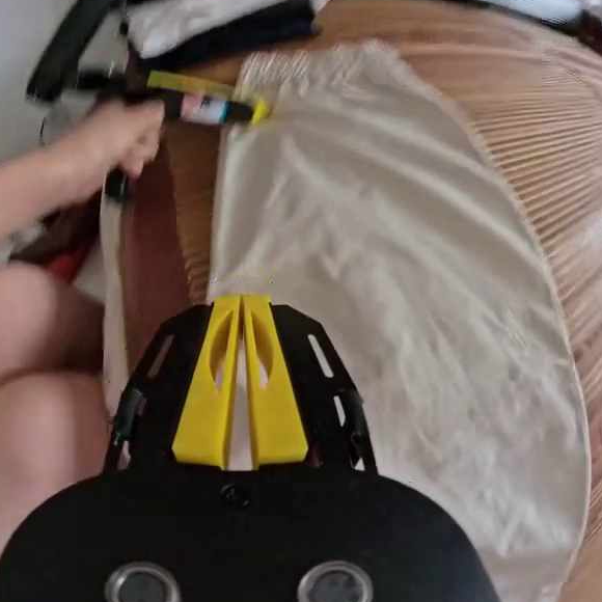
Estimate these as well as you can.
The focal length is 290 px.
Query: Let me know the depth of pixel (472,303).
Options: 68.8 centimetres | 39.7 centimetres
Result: 39.7 centimetres
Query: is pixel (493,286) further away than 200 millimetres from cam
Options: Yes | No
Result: Yes
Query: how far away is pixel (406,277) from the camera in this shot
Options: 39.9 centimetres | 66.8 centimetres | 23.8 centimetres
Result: 39.9 centimetres
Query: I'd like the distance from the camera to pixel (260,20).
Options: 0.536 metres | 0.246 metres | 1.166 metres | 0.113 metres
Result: 0.536 metres
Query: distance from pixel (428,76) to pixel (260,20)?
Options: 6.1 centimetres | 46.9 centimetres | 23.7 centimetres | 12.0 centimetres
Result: 46.9 centimetres
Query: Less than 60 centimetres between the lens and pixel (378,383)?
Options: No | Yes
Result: Yes
